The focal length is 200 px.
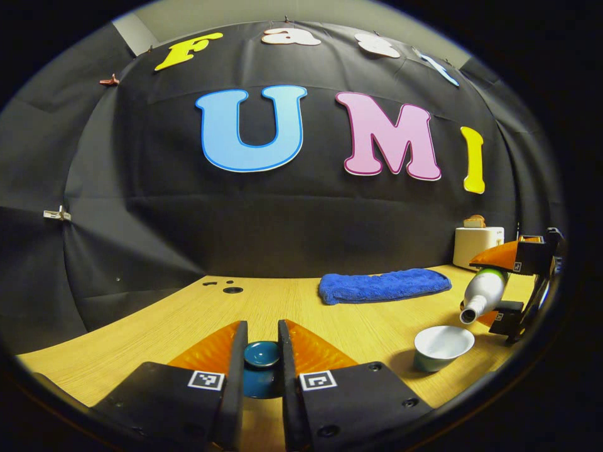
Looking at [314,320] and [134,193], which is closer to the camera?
[314,320]

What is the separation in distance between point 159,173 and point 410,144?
2.626 ft

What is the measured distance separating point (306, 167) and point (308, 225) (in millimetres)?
184

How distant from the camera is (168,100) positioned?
44.0cm

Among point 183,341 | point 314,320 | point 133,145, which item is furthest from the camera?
point 133,145

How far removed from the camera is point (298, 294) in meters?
0.480

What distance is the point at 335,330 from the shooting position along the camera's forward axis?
0.295m

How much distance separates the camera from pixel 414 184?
22.52 inches

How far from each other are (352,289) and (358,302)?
0.133ft

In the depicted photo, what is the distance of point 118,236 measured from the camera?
0.432 metres

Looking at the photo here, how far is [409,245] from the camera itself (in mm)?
612

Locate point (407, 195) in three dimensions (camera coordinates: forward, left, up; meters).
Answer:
(0.578, -0.343, 0.110)

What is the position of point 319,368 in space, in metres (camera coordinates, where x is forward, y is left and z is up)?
(0.074, -0.013, -0.077)

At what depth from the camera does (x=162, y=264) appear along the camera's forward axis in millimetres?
538

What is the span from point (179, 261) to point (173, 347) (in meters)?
0.437

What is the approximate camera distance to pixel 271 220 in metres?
0.560

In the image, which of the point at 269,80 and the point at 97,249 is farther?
the point at 269,80

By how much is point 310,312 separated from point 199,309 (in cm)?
22.7

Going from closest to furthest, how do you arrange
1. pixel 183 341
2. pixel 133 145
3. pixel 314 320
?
pixel 183 341 < pixel 314 320 < pixel 133 145

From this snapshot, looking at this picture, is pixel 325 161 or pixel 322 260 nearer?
pixel 325 161

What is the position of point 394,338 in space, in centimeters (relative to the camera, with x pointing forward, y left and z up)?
(24.8, -15.8, -19.4)

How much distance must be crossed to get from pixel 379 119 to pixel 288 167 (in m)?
0.357

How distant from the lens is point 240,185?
530mm
